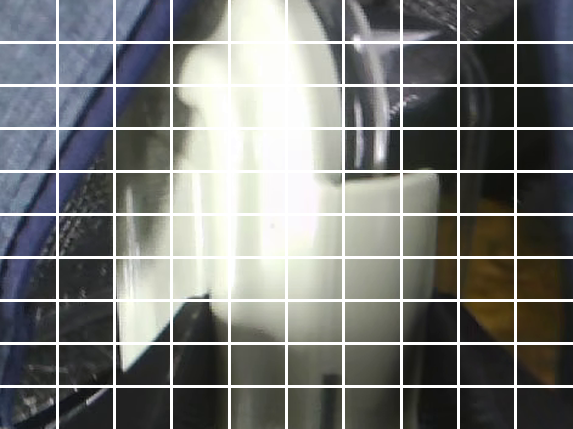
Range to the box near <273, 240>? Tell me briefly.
Looks like 9.7 cm.
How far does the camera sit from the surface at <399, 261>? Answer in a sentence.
It's roughly 9.7 cm from the lens.
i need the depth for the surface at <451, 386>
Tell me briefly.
Estimated at 9.0 cm.
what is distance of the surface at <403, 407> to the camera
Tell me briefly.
Approximately 10.8 cm.
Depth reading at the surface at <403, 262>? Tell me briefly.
About 9.8 cm.
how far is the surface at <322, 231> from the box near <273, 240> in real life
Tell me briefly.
Around 0.9 cm.
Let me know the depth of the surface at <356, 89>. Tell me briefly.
Looks like 9.1 cm.
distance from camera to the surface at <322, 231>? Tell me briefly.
Maybe 9.3 cm.
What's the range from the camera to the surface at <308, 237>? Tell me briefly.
Close to 9.4 cm.
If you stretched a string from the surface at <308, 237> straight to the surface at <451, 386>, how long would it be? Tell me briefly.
About 3.1 cm.
